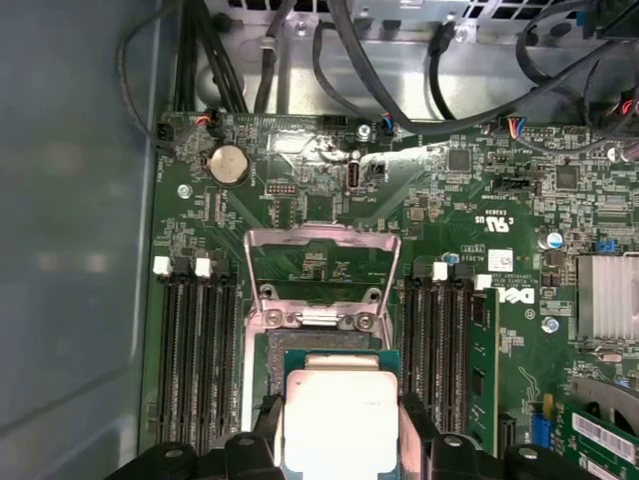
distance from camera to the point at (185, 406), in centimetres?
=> 20.1cm
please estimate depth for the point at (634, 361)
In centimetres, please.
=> 20.4cm
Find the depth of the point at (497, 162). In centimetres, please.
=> 21.2cm
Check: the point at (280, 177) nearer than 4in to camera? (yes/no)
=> no
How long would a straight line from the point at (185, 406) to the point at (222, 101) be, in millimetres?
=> 168mm
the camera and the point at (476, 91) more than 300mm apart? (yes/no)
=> no
